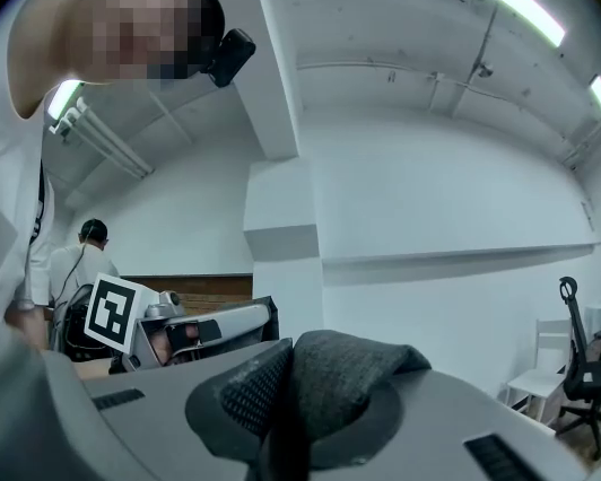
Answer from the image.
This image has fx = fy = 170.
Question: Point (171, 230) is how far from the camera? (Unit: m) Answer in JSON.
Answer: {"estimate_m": 1.404}

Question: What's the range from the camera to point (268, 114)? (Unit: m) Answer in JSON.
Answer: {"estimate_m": 0.844}

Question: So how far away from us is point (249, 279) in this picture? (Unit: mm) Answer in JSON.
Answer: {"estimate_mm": 1236}

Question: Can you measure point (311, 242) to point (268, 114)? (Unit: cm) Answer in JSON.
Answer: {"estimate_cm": 76.8}

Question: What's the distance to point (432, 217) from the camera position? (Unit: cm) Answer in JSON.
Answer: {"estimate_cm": 100.5}

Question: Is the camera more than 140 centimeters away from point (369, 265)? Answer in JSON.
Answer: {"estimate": false}

